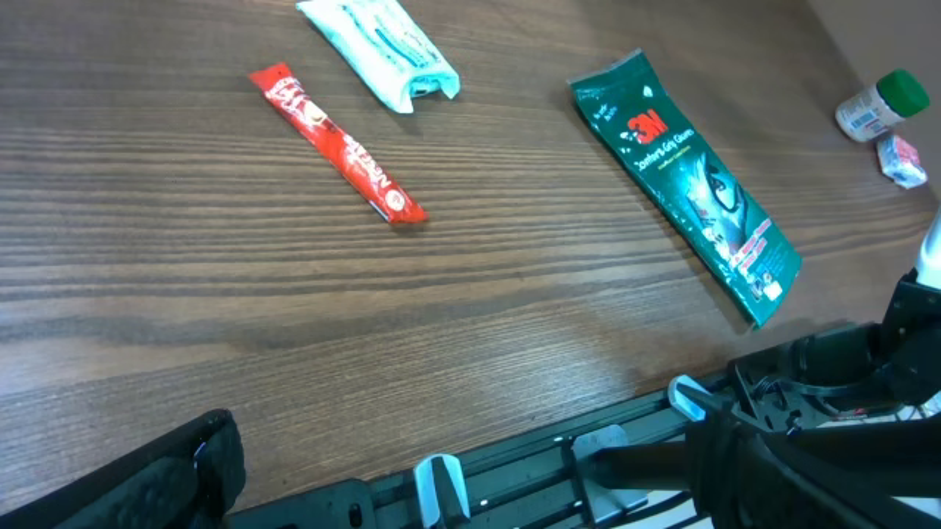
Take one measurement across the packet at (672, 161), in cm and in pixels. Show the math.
Physical span ≈ 28.8 cm
Endpoints: (602, 70), (781, 302)
Span in pixels = √((781 − 602)² + (302 − 70)²) = 293 px
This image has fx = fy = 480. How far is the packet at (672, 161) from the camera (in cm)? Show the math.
Depth = focal length × physical span ÷ span in pixels = 480 × 28.8 ÷ 293 = 47.2 cm
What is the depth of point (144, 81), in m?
0.31
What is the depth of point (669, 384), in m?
0.38
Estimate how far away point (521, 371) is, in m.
0.34
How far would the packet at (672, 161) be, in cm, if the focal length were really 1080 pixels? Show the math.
Depth = focal length × physical span ÷ span in pixels = 1080 × 28.8 ÷ 293 = 106.2 cm
